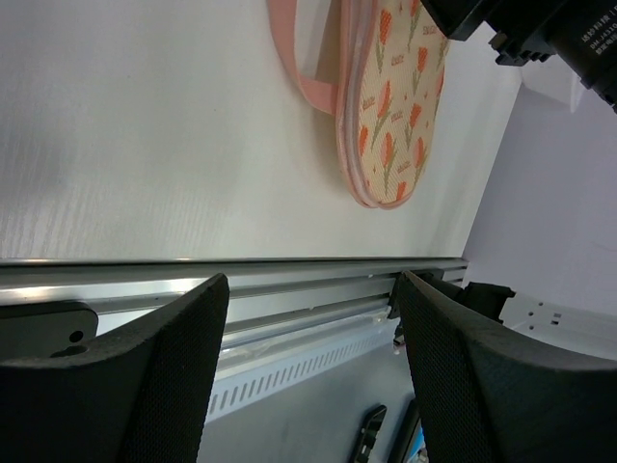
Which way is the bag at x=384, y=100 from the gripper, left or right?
right

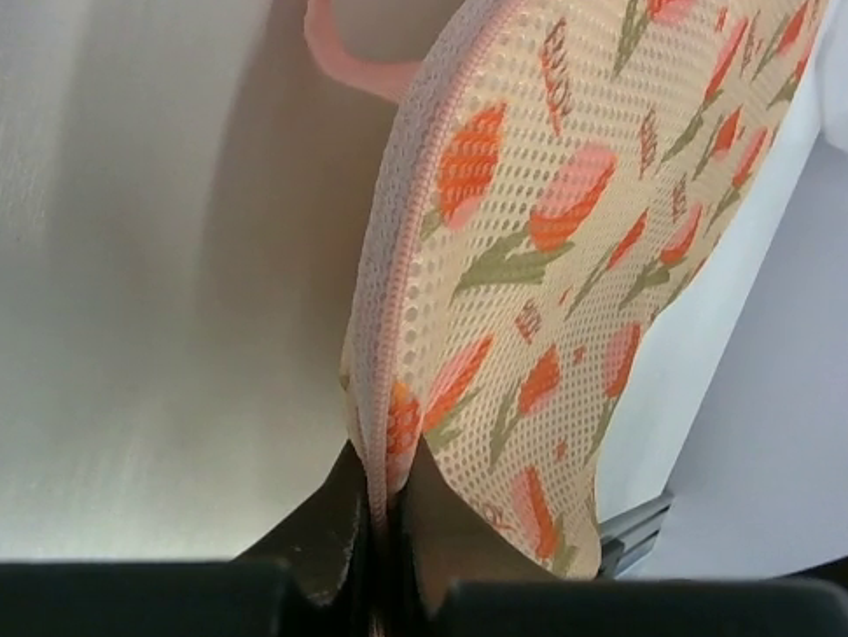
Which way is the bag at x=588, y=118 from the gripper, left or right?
right

